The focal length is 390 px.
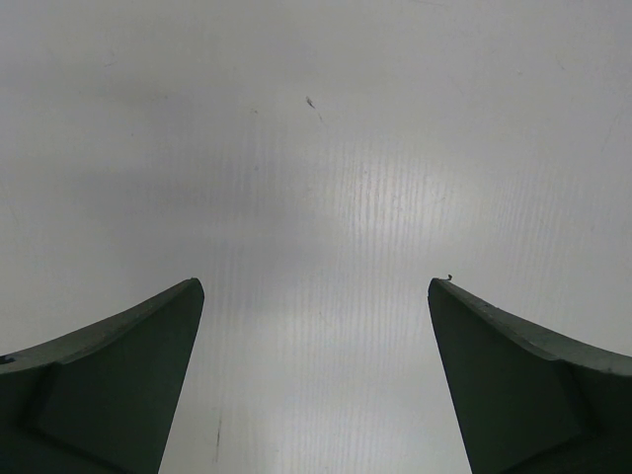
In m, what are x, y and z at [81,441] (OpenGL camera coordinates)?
(-0.043, -0.038, -0.076)

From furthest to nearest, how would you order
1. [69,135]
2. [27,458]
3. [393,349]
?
[393,349] > [69,135] > [27,458]

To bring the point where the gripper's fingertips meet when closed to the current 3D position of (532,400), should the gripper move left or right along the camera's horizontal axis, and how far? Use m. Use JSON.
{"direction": "right", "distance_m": 0.048}

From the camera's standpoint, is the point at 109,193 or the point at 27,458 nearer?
the point at 27,458

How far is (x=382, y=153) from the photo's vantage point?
23.9 centimetres

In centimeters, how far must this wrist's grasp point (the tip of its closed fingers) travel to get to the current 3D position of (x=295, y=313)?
10.9

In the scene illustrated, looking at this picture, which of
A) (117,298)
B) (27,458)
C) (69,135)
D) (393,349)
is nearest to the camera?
(27,458)

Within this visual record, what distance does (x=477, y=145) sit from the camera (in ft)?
0.799

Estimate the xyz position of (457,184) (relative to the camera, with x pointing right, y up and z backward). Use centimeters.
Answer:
(10.1, 4.2, -24.7)

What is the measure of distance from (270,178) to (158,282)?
0.096 metres

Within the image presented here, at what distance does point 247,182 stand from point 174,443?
0.614ft

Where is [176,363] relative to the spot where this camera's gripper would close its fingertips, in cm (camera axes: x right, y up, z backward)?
(-3.9, -2.0, 2.6)

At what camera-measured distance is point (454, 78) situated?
0.234 m

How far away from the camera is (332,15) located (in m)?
0.221

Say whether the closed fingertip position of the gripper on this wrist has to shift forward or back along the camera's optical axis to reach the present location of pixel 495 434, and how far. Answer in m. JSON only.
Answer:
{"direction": "back", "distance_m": 0.057}

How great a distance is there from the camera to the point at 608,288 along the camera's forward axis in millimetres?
272

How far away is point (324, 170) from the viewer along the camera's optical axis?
9.37 inches

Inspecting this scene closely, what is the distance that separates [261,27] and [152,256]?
0.496 ft

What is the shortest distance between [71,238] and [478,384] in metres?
0.232

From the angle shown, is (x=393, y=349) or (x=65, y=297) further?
(x=393, y=349)

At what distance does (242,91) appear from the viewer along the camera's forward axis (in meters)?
0.225

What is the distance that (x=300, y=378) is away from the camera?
0.266 meters

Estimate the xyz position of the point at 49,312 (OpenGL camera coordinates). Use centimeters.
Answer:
(-15.7, -4.0, -24.0)

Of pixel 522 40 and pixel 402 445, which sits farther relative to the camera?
pixel 402 445

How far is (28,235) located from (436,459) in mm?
322

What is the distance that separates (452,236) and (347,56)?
0.133m

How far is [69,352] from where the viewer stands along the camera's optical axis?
0.264 feet
